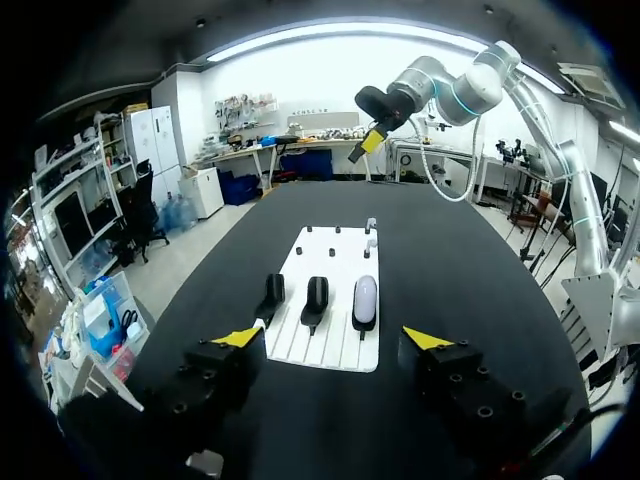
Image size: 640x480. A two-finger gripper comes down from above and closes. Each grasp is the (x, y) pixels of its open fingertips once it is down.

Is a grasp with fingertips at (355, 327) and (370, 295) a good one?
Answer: No

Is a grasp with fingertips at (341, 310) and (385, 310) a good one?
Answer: Yes

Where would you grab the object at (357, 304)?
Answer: [[343, 309], [384, 311]]

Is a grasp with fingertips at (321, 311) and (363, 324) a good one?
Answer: No

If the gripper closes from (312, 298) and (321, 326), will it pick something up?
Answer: No

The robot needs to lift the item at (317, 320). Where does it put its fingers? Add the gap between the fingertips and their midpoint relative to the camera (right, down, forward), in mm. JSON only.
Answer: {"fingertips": [[297, 309], [335, 313]], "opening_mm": 49, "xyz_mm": [-23, 76, 261]}

